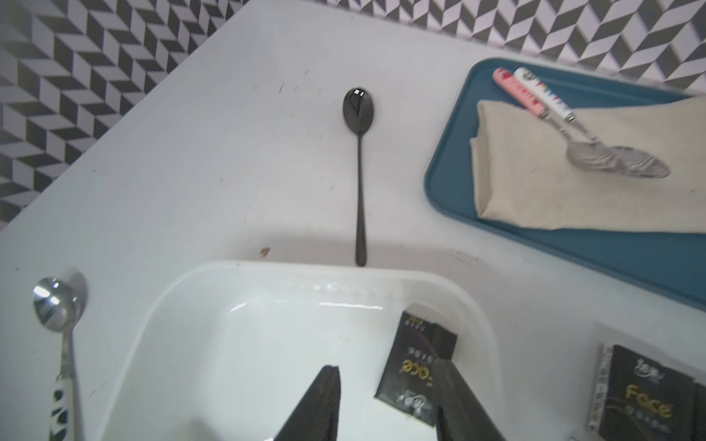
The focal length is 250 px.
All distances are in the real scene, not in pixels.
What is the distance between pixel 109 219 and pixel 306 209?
0.24 meters

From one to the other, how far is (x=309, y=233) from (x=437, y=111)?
0.21m

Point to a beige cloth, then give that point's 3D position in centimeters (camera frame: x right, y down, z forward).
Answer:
(535,183), at (15.4, -4.0, 22.7)

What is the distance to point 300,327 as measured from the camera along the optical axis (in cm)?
22.3

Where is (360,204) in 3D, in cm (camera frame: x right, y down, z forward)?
(-0.8, -2.5, 26.5)

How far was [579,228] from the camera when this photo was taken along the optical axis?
217mm

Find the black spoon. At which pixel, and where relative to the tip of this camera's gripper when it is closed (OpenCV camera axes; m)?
[359, 172], offset (-0.010, -0.111, 0.182)

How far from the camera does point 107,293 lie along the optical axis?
25.6 centimetres

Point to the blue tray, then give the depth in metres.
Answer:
(611,263), 0.215 metres

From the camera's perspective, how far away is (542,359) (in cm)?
19.8

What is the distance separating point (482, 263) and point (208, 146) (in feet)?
1.15

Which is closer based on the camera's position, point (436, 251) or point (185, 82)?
point (436, 251)

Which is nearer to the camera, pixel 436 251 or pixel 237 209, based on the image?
pixel 436 251

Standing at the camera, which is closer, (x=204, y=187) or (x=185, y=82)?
(x=204, y=187)

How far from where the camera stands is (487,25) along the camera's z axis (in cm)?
33.9

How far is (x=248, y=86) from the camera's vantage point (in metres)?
0.35

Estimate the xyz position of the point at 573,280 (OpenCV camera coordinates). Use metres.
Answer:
(0.181, 0.042, 0.218)

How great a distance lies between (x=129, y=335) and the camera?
0.24 metres

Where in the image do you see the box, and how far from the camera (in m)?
(229,344), 0.224 m

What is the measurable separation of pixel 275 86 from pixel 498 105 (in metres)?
0.29

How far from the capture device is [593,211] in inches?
8.51
